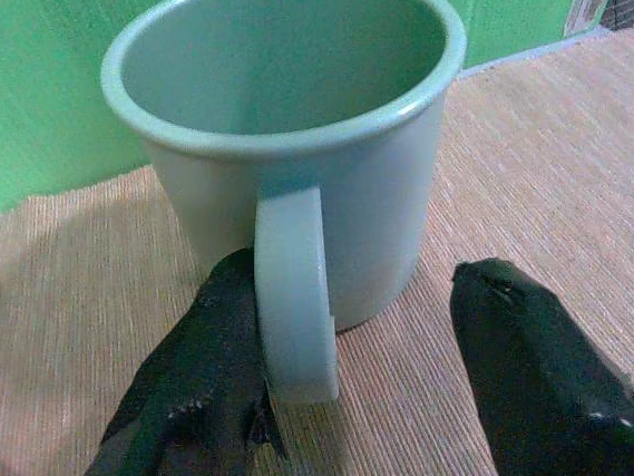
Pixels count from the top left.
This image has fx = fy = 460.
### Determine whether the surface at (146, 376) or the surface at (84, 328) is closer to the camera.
The surface at (146, 376)

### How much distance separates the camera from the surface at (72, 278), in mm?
Approximately 183 mm

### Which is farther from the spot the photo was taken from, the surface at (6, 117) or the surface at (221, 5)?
The surface at (6, 117)

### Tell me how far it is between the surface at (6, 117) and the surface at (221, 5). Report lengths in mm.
Approximately 123 mm

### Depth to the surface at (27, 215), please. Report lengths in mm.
Approximately 211 mm

